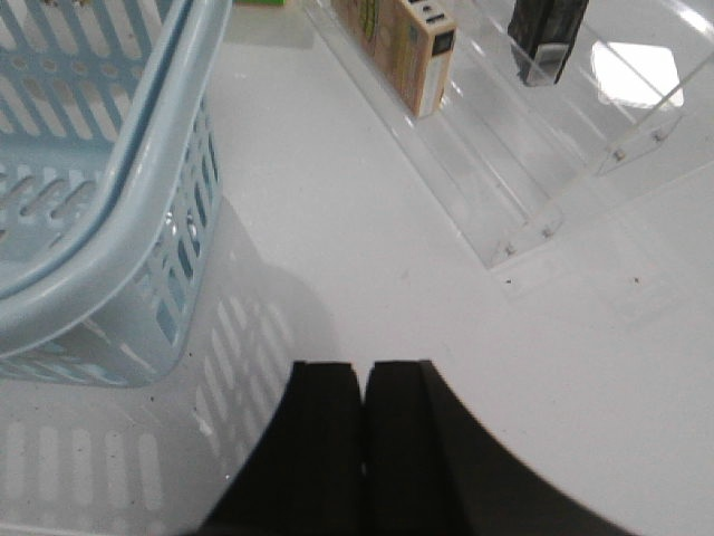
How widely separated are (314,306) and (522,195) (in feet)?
0.59

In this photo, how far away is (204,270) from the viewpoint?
0.38m

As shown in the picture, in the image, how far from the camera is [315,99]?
1.516ft

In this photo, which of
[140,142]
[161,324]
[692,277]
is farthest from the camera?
[692,277]

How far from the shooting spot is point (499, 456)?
0.08m

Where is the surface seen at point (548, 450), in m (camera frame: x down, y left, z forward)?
(0.116, -0.115, 0.328)

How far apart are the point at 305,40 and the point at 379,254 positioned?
0.23 metres

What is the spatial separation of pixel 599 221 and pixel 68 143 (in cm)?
39.4

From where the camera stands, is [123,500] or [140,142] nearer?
[140,142]

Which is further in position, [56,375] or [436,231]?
[436,231]

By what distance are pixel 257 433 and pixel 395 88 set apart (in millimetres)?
291

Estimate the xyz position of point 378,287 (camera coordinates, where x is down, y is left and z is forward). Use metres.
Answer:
(0.022, -0.017, 0.376)

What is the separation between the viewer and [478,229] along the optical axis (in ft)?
1.31

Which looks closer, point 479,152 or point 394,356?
point 394,356

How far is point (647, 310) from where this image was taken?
0.37 metres

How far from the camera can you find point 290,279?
1.240ft

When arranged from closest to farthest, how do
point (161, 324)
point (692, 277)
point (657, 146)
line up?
1. point (161, 324)
2. point (657, 146)
3. point (692, 277)

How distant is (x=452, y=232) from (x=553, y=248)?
0.07 meters

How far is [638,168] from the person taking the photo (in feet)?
1.42

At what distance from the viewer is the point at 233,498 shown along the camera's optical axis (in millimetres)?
73

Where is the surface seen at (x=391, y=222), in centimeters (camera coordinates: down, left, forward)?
(-2.4, -2.8, 40.2)

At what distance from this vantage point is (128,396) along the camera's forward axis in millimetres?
338
